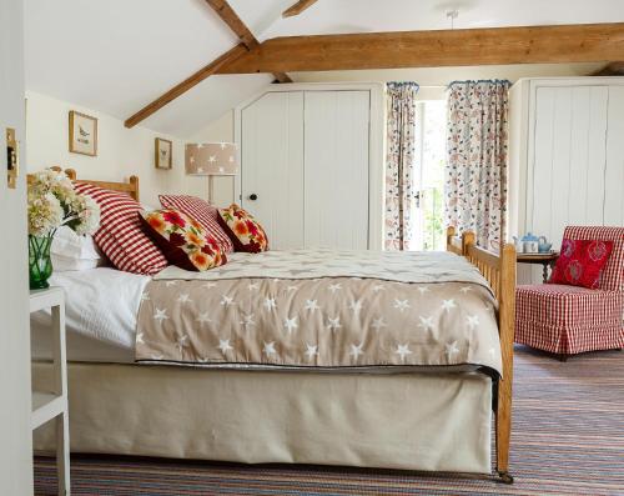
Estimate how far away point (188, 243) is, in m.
2.457
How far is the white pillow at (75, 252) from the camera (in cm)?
226.8
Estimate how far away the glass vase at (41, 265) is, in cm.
182.1
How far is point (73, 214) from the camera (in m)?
1.850
